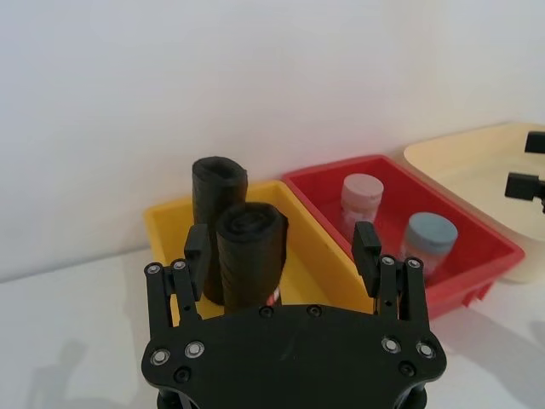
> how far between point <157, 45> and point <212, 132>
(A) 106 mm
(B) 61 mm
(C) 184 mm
A
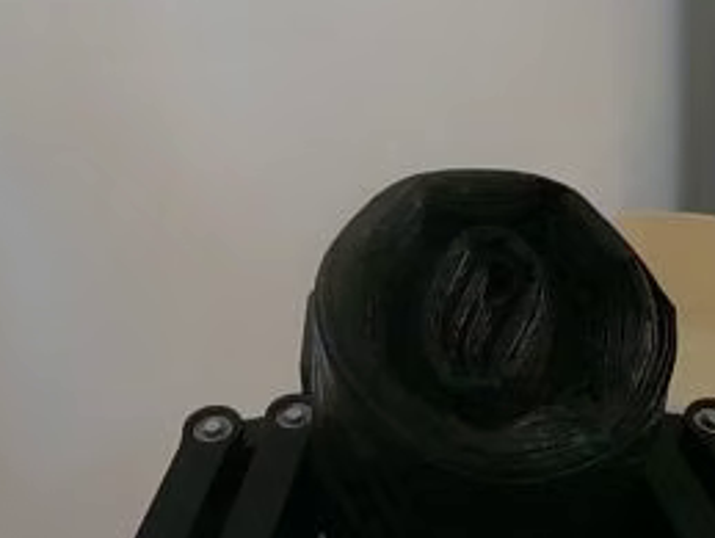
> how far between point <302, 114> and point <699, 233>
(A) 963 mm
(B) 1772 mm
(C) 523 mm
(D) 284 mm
D
